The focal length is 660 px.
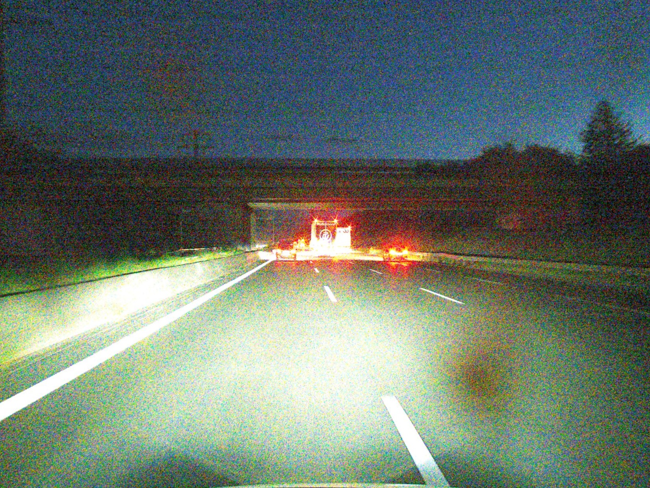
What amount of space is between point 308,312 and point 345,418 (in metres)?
9.24

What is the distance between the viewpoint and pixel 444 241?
78.2m

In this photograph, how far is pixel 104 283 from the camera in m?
13.1

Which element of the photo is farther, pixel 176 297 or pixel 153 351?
pixel 176 297

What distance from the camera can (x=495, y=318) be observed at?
14207 mm

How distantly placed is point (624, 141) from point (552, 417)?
78.4 meters

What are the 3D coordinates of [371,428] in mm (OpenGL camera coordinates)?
(399, -1501, -5637)

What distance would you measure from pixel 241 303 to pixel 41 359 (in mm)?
8730

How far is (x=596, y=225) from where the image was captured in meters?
43.7

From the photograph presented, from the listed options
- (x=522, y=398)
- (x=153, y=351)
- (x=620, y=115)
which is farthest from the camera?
(x=620, y=115)

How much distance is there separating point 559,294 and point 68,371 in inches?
665

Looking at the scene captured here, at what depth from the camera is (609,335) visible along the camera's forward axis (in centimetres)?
1164

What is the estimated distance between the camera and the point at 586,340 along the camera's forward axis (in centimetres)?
1100

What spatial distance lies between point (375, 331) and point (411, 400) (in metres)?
5.33

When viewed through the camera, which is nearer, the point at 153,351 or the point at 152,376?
the point at 152,376

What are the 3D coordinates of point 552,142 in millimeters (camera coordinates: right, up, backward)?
(25719, 10995, -74804)

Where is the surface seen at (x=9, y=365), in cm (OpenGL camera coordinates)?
(-395, -145, -815)

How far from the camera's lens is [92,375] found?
7.85 m

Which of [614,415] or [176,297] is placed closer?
[614,415]

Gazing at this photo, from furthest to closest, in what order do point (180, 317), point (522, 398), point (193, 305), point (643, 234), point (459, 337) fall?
1. point (643, 234)
2. point (193, 305)
3. point (180, 317)
4. point (459, 337)
5. point (522, 398)

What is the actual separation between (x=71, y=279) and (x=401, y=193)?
134 feet

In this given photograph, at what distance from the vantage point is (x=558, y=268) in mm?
35041

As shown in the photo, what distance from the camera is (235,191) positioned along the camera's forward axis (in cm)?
5039
